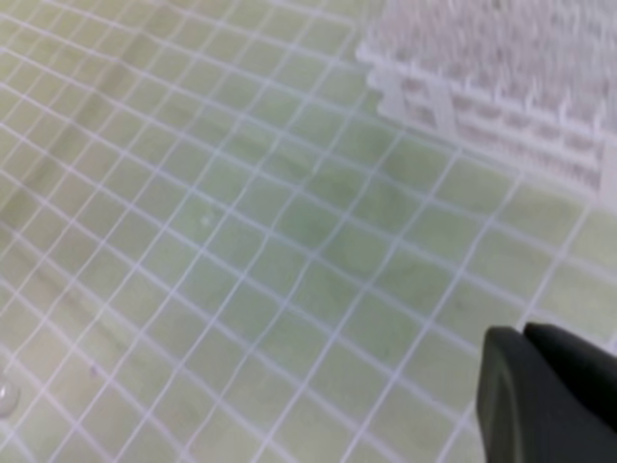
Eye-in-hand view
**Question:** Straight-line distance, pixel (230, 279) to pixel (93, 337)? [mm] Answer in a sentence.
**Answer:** The distance separating pixel (230, 279) and pixel (93, 337) is roughly 124 millimetres.

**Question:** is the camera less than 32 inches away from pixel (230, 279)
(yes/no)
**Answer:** Yes.

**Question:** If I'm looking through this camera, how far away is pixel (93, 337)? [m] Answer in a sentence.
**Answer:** The depth of pixel (93, 337) is 0.471 metres.

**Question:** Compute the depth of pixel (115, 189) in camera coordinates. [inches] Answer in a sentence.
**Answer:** Pixel (115, 189) appears at a camera distance of 21.1 inches.

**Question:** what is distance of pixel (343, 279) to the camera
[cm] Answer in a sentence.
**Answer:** From the viewpoint of this photo, pixel (343, 279) is 41.4 centimetres away.

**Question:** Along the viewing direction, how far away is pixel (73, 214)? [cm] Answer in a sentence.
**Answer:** Pixel (73, 214) sits 54.0 centimetres from the camera.

